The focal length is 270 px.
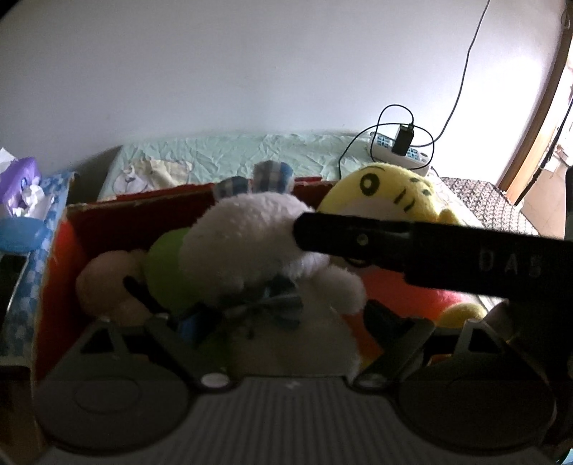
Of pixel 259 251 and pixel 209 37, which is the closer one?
pixel 259 251

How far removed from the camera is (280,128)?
0.60 meters

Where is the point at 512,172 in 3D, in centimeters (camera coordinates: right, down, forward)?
(111.6, -33.8, 102.6)

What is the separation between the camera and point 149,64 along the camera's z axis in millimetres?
387

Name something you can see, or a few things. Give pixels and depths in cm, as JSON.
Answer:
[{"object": "bed", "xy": [229, 157], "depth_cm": 49.5}]

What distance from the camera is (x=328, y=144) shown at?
1.984ft

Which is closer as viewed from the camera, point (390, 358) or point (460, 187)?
point (390, 358)

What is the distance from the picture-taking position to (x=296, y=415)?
4.9 cm

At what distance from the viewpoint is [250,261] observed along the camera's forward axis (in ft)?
0.36

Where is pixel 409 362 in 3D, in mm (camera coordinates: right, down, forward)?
(33, 37, 68)

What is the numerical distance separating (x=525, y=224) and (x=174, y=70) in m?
1.36

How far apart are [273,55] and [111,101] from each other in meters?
0.36

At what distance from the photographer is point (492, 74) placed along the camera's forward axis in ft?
1.98

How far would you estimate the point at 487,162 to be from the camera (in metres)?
0.95

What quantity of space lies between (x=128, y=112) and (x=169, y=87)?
0.351 feet

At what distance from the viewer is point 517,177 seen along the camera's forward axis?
3.399 ft

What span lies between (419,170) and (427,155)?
8.1 centimetres

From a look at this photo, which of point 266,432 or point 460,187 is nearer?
point 266,432
